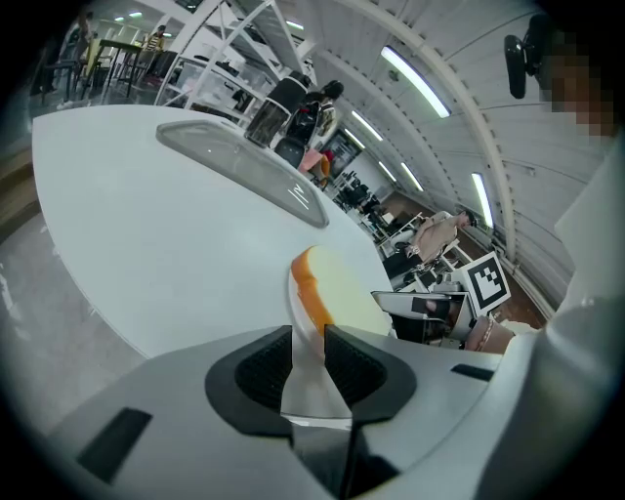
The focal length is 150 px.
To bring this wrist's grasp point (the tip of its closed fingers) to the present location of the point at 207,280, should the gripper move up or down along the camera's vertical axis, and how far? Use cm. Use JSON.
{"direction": "up", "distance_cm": 3.2}

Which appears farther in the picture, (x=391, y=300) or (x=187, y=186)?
(x=391, y=300)

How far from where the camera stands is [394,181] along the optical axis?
4.527m

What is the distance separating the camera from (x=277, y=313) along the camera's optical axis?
115 millimetres

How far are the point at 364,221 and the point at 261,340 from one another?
3.902 meters

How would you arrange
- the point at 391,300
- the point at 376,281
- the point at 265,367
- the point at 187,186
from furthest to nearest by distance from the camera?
the point at 376,281 > the point at 391,300 > the point at 187,186 > the point at 265,367

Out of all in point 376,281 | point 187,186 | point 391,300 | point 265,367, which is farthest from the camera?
point 376,281

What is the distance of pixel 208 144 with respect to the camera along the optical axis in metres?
0.201

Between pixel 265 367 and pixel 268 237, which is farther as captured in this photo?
pixel 268 237

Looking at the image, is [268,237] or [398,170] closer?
[268,237]

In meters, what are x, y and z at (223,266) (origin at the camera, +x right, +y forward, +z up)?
(-0.071, 0.108, -0.012)

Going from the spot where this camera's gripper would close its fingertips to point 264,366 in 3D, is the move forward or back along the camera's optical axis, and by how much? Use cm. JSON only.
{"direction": "back", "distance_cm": 4.3}

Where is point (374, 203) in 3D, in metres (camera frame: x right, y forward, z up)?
(1.899, 4.175, 1.455)

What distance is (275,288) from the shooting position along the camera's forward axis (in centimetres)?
13.1

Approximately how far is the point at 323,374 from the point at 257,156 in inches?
16.88

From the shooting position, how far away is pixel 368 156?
14.543 feet

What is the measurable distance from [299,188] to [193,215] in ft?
0.958

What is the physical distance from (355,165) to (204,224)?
5617 mm

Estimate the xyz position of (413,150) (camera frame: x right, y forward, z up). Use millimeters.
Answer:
(2703, 3025, 2681)

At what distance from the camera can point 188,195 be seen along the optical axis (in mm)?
121

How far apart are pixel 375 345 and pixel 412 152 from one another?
16.104ft

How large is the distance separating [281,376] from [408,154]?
517.1 cm

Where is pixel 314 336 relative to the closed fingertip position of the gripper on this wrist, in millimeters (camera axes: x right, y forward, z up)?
(-5, 2, -17)

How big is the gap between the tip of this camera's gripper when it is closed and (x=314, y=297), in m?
0.018

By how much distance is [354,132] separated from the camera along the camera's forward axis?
4275 mm

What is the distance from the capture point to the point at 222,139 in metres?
0.255

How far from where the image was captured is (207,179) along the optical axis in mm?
155
